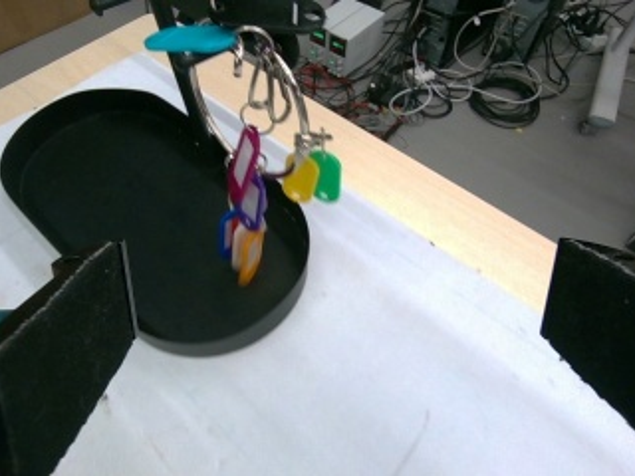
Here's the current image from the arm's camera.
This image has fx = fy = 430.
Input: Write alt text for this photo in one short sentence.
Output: Colourful key tags hang from a large metal ring above a black tray on a white-covered table.
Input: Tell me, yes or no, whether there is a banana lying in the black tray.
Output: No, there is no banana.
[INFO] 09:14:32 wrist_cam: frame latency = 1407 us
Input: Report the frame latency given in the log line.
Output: The frame latency is 1407 us.
Input: From this vantage point, how far off is the teal tag near column 187, row 36? Tell me briefly.
Output: It's about 18.1 centimetres away.
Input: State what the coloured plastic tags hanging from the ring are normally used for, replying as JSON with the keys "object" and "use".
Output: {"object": "coloured plastic tags", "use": "labelling and identifying keys"}
